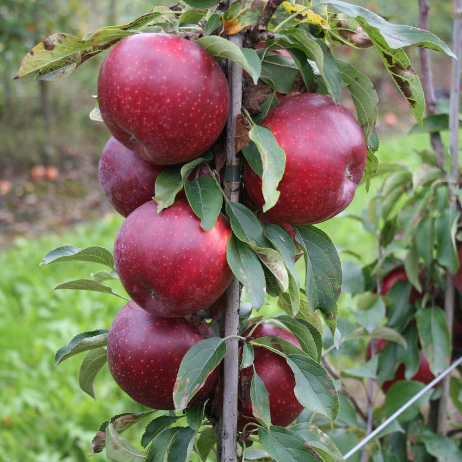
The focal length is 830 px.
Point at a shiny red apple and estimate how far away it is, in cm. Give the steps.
Location: (313, 159)
Opposite edges: (298, 223), (325, 95)
Size in the image = sqrt((325 - 298)**2 + (223 - 95)**2) = 131 px
Actual size ~ 8.1 cm
Depth = focal length * actual size / size in the image = 830 * 8.1 / 131 = 51.3 cm
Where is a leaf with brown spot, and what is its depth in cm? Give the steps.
Location: (78, 48)
Opposite edges: (14, 77), (170, 11)
Size in the image = sqrt((170 - 14)**2 + (77 - 11)**2) = 169 px
Actual size ~ 10.3 cm
Depth = focal length * actual size / size in the image = 830 * 10.3 / 169 = 50.6 cm
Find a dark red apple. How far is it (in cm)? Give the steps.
Location: (162, 97)
Opposite edges: (111, 50), (212, 143)
Size in the image = sqrt((212 - 111)**2 + (143 - 50)**2) = 137 px
Actual size ~ 8.0 cm
Depth = focal length * actual size / size in the image = 830 * 8.0 / 137 = 48.5 cm
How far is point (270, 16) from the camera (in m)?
0.516
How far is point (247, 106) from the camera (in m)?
0.536
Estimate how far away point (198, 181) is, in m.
0.513
